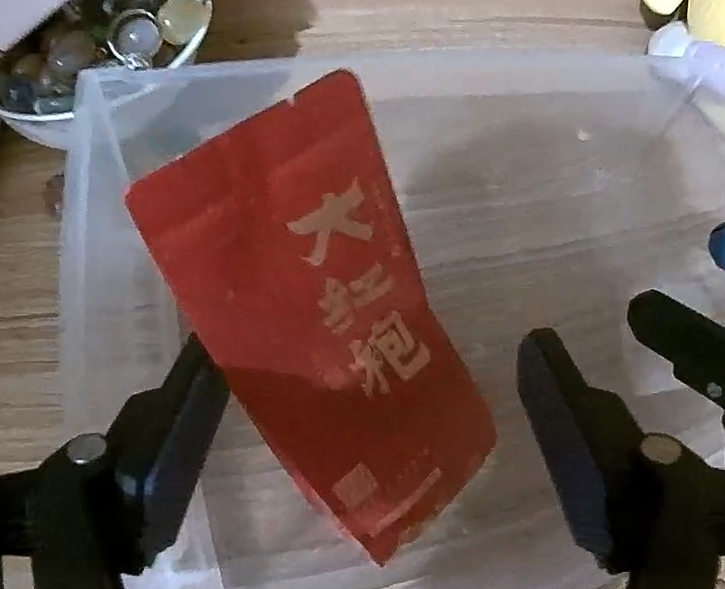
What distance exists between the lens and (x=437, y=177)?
0.779ft

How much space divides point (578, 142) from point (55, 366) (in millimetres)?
253

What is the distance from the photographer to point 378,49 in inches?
11.60

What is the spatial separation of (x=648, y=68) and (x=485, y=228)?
99mm

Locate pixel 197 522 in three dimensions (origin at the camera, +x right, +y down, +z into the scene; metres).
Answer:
(-0.053, 0.076, 0.164)

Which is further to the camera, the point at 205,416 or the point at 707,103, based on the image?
the point at 707,103

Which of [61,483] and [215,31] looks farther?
[215,31]

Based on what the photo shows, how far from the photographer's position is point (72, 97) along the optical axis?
16.6cm

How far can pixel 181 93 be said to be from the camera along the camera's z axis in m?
0.153

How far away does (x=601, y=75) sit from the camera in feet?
0.636

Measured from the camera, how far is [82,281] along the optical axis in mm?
114

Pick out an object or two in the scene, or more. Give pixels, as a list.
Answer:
- red tea pouch [317, 316]

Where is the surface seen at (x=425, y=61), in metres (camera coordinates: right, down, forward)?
(0.020, -0.074, 0.167)

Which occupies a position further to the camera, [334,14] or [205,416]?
[334,14]

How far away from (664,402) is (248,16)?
27.5cm

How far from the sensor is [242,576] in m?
0.160

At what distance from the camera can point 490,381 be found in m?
0.201

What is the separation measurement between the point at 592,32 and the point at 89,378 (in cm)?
35.9
